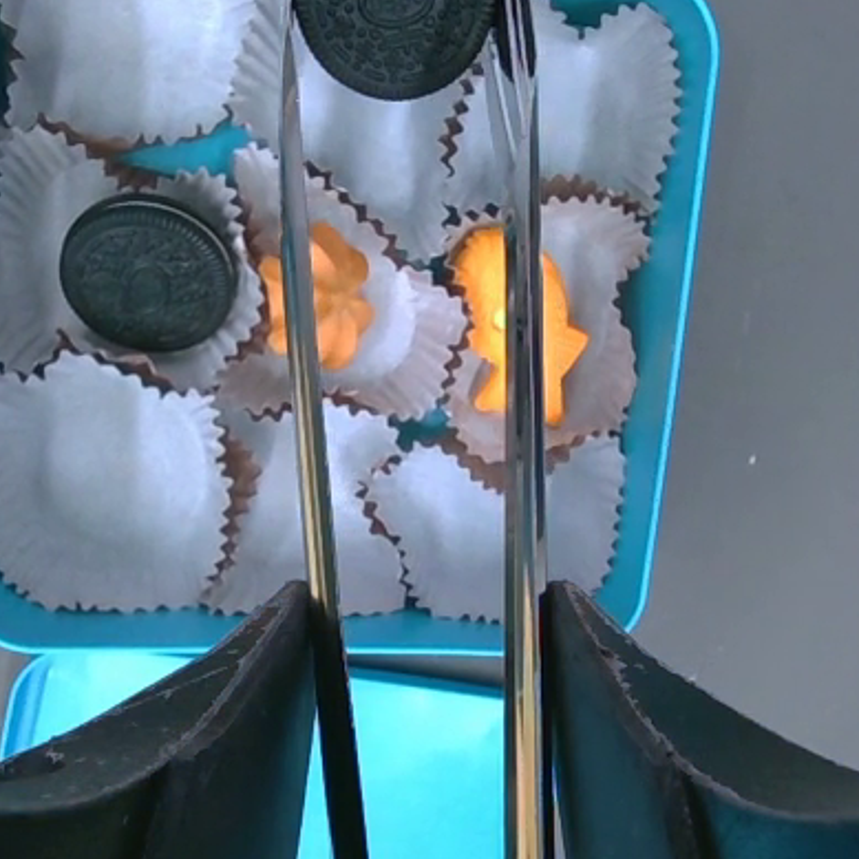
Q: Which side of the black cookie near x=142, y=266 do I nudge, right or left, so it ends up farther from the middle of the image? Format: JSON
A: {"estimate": "right"}
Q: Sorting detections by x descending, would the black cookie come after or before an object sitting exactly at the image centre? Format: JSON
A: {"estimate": "after"}
